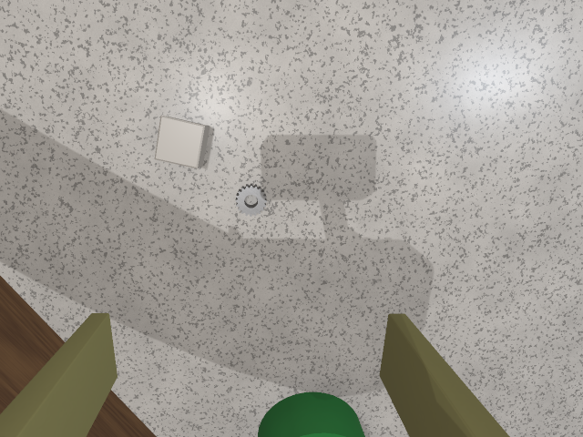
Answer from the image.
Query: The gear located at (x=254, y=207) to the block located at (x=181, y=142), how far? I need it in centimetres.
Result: Approximately 7.8cm.
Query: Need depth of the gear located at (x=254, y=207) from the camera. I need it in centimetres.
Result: Approximately 27.4cm.
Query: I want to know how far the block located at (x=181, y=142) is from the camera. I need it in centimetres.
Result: Approximately 23.6cm.
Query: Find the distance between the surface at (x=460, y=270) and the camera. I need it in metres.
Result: Approximately 0.327m.
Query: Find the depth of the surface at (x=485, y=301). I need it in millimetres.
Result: Approximately 339mm.
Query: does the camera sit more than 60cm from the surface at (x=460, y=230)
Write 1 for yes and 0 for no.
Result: 0
